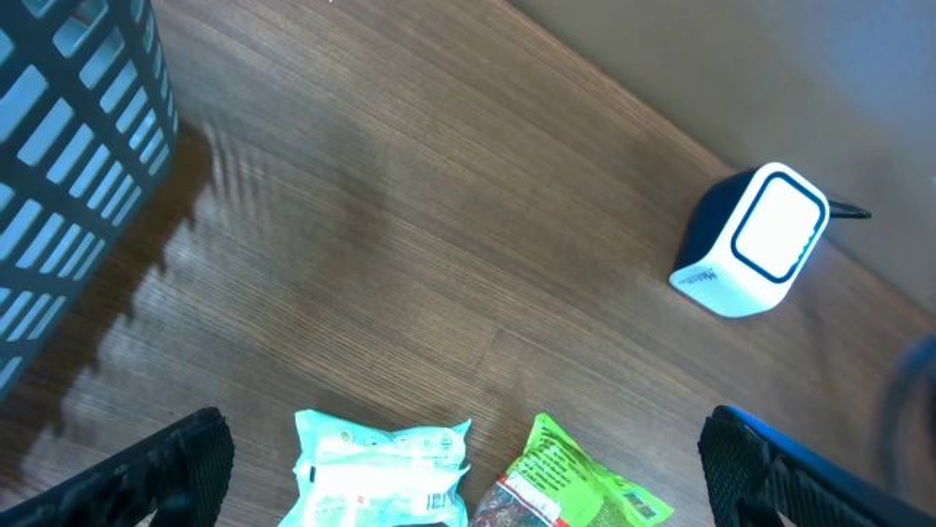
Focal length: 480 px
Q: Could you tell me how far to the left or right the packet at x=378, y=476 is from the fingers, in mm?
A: left by 60
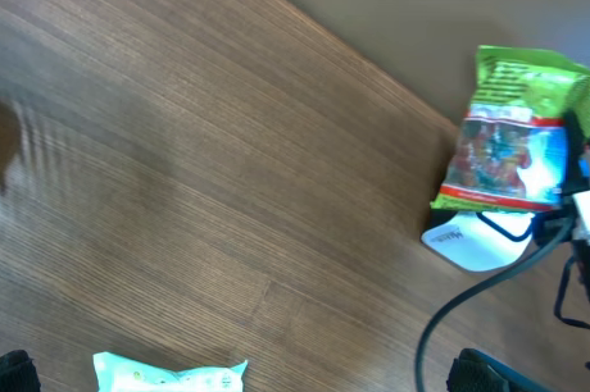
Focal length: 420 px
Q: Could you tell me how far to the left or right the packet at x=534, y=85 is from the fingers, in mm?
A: right by 231
